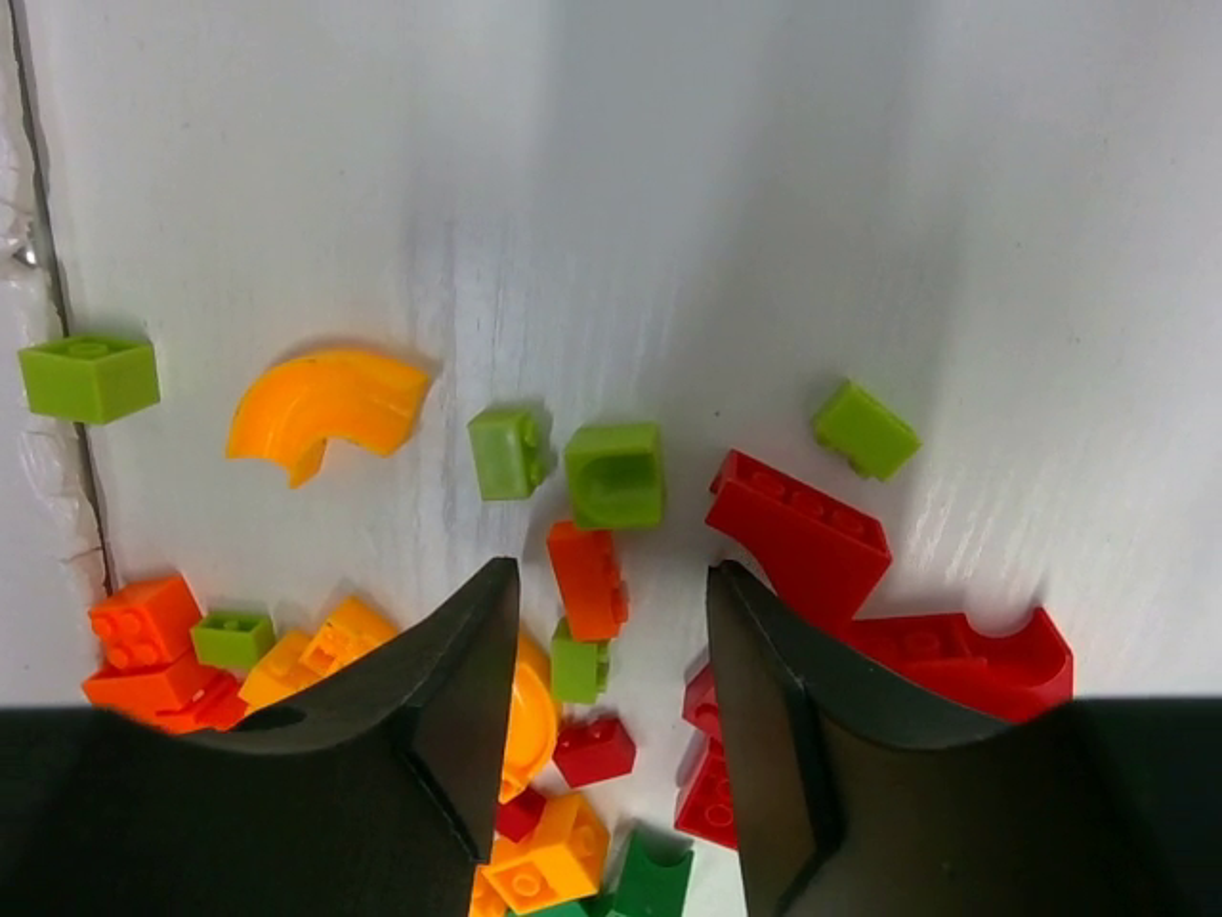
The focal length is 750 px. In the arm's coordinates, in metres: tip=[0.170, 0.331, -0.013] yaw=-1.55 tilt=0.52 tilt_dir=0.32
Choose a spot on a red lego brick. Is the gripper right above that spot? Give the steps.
Red lego brick: at (821, 553)
Going straight down, the gripper lands at: (610, 576)
Gap right in the image ≈ 0.039 m
Gap up in the image ≈ 0.012 m
Image right, in the arm's axes = (cos(yaw), sin(yaw)) = (cos(-1.55), sin(-1.55)) = (0.021, -1.000)
Image up, in the arm's axes = (-sin(yaw), cos(yaw)) = (1.000, 0.021)
Move = gap right × image right + gap up × image up = 0.039 × (0.021, -1.000) + 0.012 × (1.000, 0.021) = (0.013, -0.039) m
New position = tip + move = (0.170, 0.331) + (0.013, -0.039) = (0.183, 0.292) m
Distance to move = √(0.013² + (-0.039)²) = 0.041 m
Lined up (within 0.02 m)? 0.041 ≥ 0.02, so no
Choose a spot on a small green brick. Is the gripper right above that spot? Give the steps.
Small green brick: at (83, 377)
Going straight down, the gripper lands at: (610, 576)
Gap right in the image ≈ -0.098 m
Gap up in the image ≈ 0.040 m
Image right, in the arm's axes = (cos(yaw), sin(yaw)) = (cos(-1.55), sin(-1.55)) = (0.021, -1.000)
Image up, in the arm's axes = (-sin(yaw), cos(yaw)) = (1.000, 0.021)
Move = gap right × image right + gap up × image up = -0.098 × (0.021, -1.000) + 0.040 × (1.000, 0.021) = (0.038, 0.099) m
New position = tip + move = (0.170, 0.331) + (0.038, 0.099) = (0.208, 0.430) m
Distance to move = √(0.038² + 0.099²) = 0.106 m
Lined up (within 0.02 m)? 0.106 ≥ 0.02, so no
